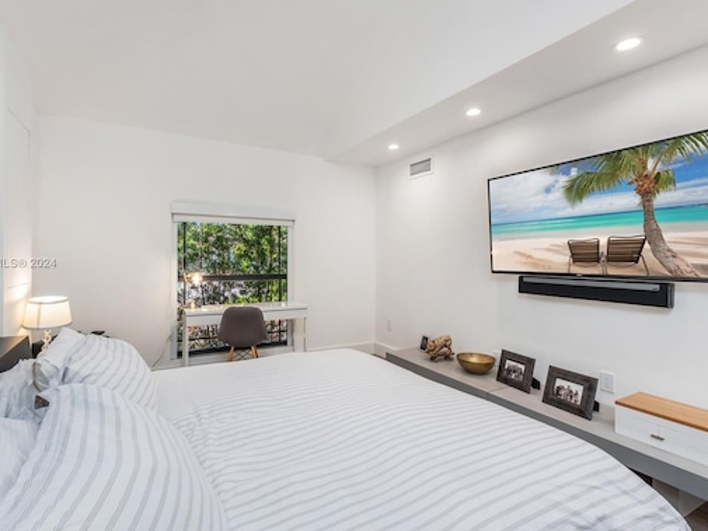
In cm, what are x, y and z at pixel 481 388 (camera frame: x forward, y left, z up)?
(279, -90, -88)

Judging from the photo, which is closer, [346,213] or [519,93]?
[519,93]

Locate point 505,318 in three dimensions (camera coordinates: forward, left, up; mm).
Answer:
(3287, -1254, -447)

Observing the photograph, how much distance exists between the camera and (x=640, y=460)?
202 cm

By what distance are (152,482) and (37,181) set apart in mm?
3322

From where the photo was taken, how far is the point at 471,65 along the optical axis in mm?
2613

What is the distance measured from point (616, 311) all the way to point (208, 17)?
345 cm

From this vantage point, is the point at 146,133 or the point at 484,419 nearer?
the point at 484,419

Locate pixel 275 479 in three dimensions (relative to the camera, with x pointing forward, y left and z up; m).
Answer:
(1.08, 0.23, -0.62)

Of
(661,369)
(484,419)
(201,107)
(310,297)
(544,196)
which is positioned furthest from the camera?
(310,297)

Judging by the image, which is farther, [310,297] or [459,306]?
[310,297]

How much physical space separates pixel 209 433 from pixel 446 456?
811mm

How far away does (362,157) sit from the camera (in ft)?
14.4

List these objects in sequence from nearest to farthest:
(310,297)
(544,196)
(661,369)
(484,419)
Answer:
(484,419)
(661,369)
(544,196)
(310,297)

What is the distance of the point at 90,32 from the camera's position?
2403mm

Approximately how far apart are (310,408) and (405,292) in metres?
2.94

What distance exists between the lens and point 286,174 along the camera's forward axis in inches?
170

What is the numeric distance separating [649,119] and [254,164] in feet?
11.0

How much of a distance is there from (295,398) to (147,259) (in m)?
2.66

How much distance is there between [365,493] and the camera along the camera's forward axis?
3.39 ft

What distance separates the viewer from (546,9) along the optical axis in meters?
2.19

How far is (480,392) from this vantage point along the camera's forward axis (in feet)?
9.17

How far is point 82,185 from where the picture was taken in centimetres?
321
